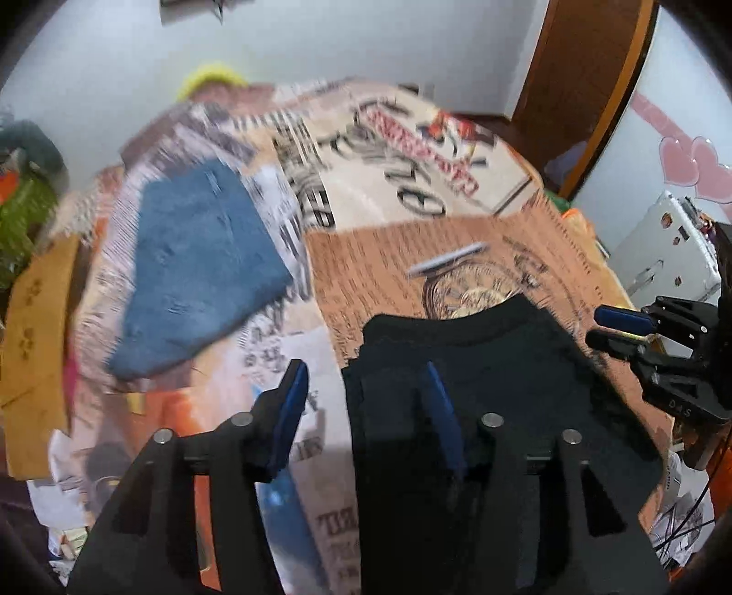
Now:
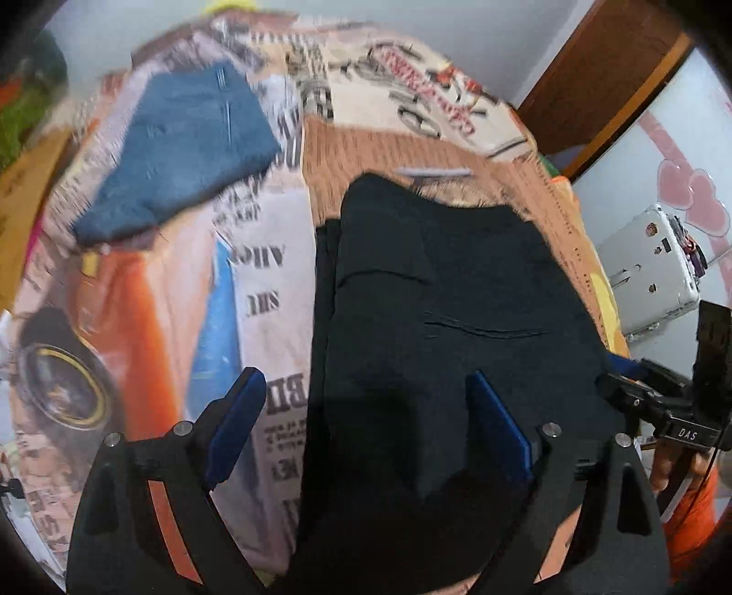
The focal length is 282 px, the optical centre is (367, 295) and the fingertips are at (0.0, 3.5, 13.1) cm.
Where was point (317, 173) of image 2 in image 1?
[331, 299]
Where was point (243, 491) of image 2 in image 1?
[315, 585]
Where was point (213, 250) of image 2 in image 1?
[251, 395]
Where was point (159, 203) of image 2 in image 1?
[185, 341]
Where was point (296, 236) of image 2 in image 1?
[325, 379]
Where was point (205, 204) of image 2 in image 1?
[231, 337]
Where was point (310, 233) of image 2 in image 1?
[337, 373]
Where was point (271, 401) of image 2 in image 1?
[329, 526]
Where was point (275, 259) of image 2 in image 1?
[310, 403]
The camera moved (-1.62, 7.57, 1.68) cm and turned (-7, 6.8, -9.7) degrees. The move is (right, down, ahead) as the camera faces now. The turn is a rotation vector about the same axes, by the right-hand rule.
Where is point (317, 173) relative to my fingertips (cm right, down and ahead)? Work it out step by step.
In image 1: (331, 299)
Lens distortion: too large to triangulate
Estimated depth: about 24.0 cm
Right of the camera: about -4.7 cm
Down from the camera: about -11.2 cm
From the fingertips = (right, down, depth) - fingertips = (-4.7, -11.2, 24.0) - (0.0, 3.5, 13.1) = (-4.7, -14.7, 10.9) cm
Between the fingers? no
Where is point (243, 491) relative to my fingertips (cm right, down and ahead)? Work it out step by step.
In image 1: (315, 585)
Lens distortion: too large to triangulate
Estimated depth: about 11.1 cm
Right of the camera: about -6.5 cm
Down from the camera: about 10.3 cm
From the fingertips = (right, down, depth) - fingertips = (-6.5, 10.3, 11.1) - (0.0, 3.5, 13.1) = (-6.5, 6.8, -2.0) cm
Between the fingers? no
